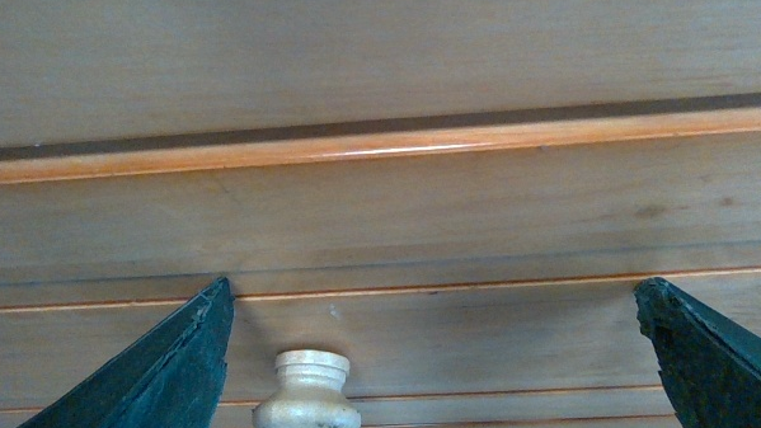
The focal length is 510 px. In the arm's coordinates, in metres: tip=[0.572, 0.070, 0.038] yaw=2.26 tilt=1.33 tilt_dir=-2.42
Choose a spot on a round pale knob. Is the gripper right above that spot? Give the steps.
Round pale knob: pixel (309, 400)
Where the gripper would land: (426, 288)
Error right in the image ≈ -0.028 m
Error up in the image ≈ -0.011 m
Image right, in the arm's axes = (cos(yaw), sin(yaw)) = (cos(2.26), sin(2.26)) = (-0.636, 0.772)
Image up, in the arm's axes = (-sin(yaw), cos(yaw)) = (-0.772, -0.636)
Move = error right × image right + error up × image up = -0.028 × (-0.636, 0.772) + (-0.011) × (-0.772, -0.636) = (0.026, -0.015) m
Goal = tip + move = (0.572, 0.070) + (0.026, -0.015) = (0.598, 0.055) m
Length of the move = √(0.026² + (-0.015)²) = 0.030 m
Lined up (within 0.02 m)? 0.030 ≥ 0.02, so no
